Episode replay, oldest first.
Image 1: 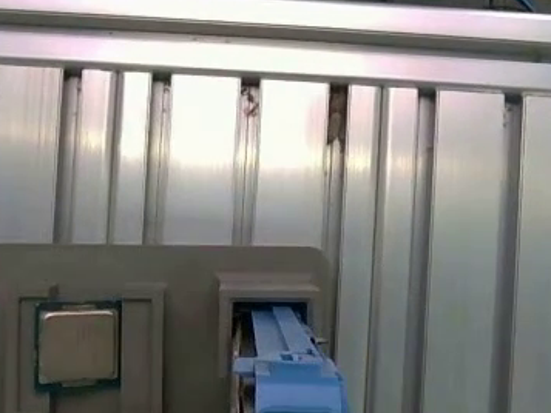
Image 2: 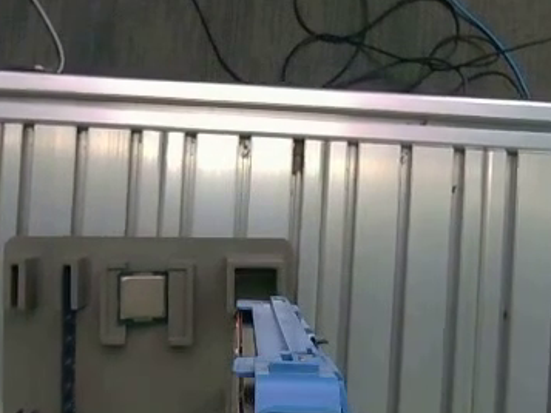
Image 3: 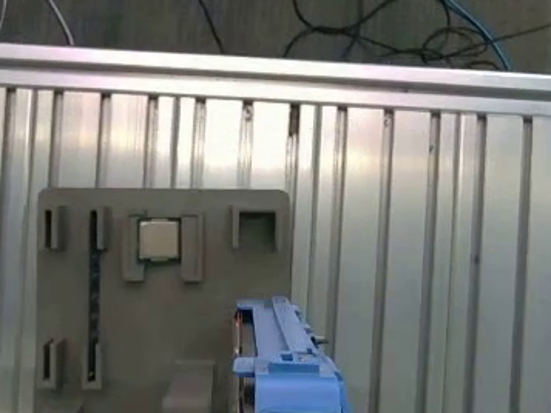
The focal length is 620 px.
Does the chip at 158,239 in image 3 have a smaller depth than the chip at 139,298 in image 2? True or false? false
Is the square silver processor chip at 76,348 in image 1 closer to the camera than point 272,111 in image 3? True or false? true
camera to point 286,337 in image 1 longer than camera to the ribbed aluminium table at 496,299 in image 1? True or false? false
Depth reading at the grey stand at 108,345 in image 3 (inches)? approx. 19.5 in
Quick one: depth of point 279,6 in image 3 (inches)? approx. 54.3 in
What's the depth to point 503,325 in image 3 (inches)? approx. 20.8 in
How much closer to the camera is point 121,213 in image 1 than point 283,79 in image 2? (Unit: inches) 41.0 in
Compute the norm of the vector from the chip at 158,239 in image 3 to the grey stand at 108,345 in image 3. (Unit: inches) approx. 3.8 in
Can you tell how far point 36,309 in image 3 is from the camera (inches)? approx. 19.7 in
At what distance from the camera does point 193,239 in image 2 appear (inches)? approx. 17.3 in
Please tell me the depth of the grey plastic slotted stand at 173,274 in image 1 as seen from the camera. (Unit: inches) approx. 10.3 in
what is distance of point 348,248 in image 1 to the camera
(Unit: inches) approx. 10.9 in
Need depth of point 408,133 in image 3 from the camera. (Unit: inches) approx. 20.8 in
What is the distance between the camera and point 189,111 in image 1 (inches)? approx. 10.8 in
